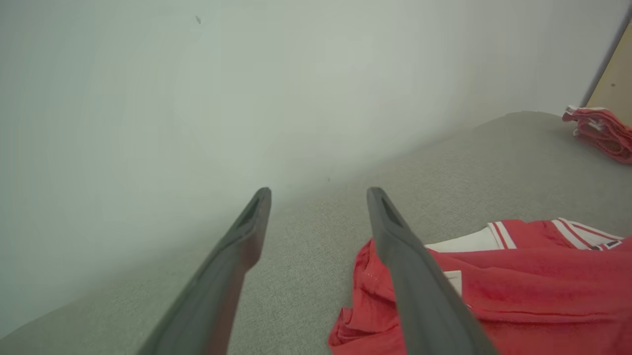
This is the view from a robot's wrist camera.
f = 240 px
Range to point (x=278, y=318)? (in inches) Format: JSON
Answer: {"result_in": 9.0}
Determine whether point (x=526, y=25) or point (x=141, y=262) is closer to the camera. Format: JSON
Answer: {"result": "point (x=141, y=262)"}
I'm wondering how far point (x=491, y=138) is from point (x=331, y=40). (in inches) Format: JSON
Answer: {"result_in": 14.4}
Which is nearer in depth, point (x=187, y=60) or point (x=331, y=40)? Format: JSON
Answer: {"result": "point (x=187, y=60)"}
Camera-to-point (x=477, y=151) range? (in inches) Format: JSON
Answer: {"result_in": 17.3}
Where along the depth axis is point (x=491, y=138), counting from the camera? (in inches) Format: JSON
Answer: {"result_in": 18.6}
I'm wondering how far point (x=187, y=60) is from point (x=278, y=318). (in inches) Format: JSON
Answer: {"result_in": 13.9}
